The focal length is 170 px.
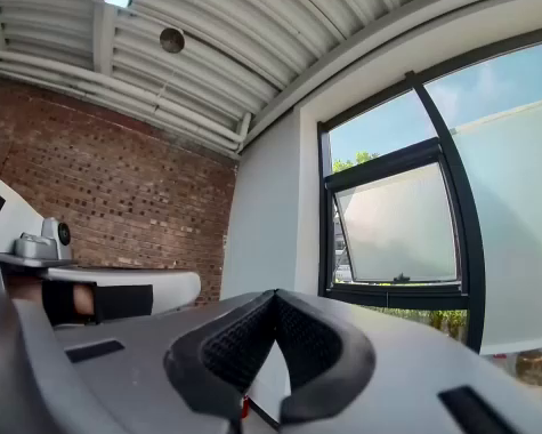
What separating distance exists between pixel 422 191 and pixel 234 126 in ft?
6.816

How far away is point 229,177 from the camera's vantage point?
2141 millimetres

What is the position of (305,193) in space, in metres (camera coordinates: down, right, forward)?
(-0.167, 0.246, 1.216)

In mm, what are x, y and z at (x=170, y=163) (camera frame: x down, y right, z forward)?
(-565, -1103, 1690)

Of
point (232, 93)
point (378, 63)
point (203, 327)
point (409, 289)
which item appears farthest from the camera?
point (232, 93)

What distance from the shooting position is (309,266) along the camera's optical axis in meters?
1.127

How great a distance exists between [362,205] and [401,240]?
388mm

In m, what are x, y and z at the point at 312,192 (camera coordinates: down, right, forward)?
(-0.186, 0.313, 1.281)

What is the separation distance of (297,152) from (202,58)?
4.175 ft

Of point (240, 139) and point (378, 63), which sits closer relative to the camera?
point (378, 63)

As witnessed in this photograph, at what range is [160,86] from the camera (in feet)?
4.726

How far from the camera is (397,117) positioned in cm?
101.7

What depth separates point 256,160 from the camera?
74.03 inches

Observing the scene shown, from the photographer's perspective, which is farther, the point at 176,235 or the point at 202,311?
the point at 176,235

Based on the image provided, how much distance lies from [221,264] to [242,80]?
1965 mm

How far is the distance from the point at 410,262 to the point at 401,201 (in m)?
0.438

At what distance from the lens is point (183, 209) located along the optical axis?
172.3 cm

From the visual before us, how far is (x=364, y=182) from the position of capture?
3.670 feet

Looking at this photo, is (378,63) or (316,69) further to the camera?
(316,69)

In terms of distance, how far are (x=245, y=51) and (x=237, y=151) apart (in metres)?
1.072

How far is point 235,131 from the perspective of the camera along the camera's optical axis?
1.967m

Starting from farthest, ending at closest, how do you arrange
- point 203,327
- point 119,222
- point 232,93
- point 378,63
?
1. point 232,93
2. point 119,222
3. point 378,63
4. point 203,327

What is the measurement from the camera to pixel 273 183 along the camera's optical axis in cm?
147.2
